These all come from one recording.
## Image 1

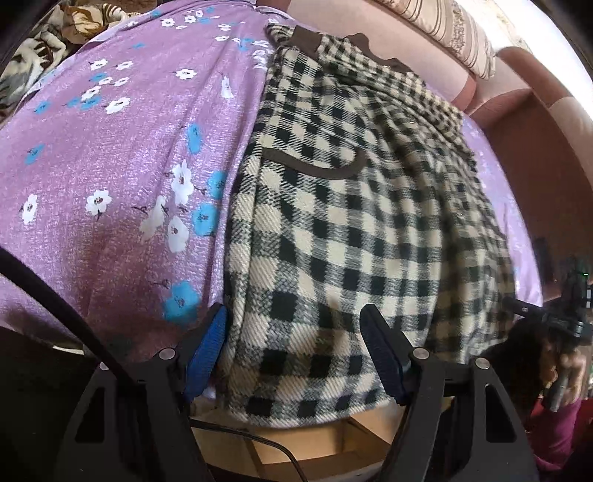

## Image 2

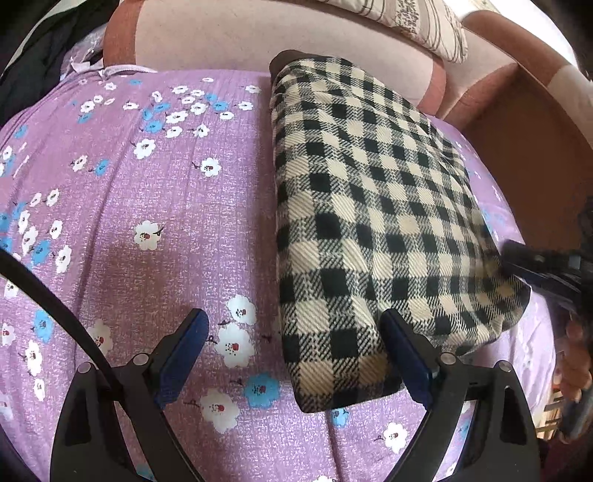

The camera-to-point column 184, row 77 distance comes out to 24.8 centimetres.
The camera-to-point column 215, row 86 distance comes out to 25.6 centimetres.
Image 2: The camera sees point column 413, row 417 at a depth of 13.2 centimetres.
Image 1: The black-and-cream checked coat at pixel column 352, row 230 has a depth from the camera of 15.5 centimetres.
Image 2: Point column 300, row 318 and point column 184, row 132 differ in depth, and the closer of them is point column 300, row 318.
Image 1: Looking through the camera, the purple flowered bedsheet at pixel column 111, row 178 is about 11.0 centimetres away.
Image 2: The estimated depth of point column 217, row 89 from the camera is 25.4 centimetres.
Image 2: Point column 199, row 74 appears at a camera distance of 26.3 centimetres.
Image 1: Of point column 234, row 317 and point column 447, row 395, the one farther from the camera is point column 234, row 317.
